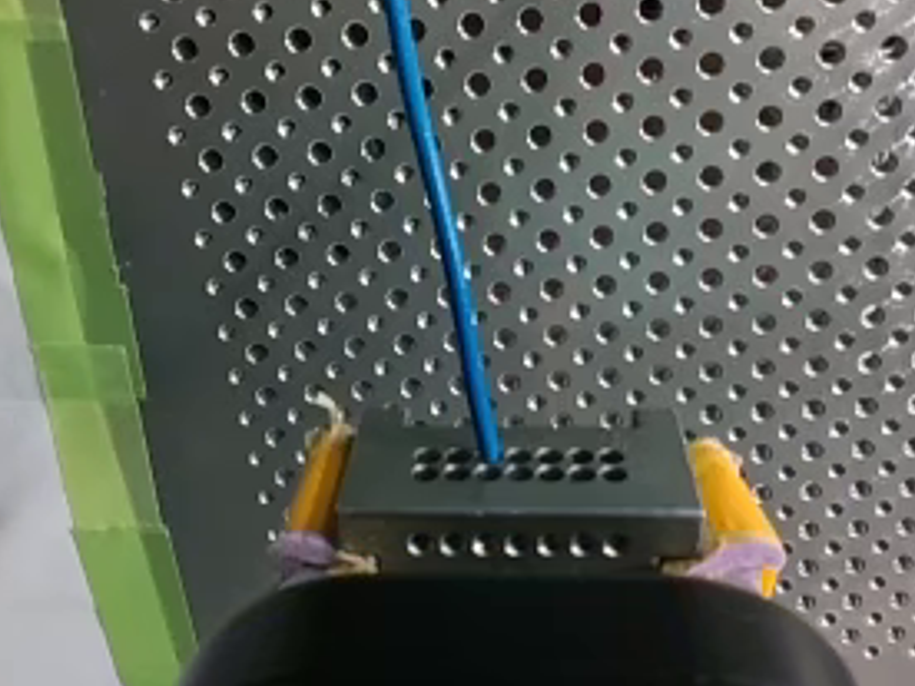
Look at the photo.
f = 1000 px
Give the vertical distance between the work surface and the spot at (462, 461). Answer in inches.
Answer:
9.9
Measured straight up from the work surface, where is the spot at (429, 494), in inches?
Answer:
10.1
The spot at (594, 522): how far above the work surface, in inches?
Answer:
10.3
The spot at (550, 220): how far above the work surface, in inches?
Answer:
0.0
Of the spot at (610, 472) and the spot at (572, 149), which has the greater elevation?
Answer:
spot at (610, 472)
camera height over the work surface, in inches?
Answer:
13.7
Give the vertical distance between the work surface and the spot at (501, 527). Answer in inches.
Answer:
10.3
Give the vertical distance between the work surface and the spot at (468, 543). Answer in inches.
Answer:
10.3
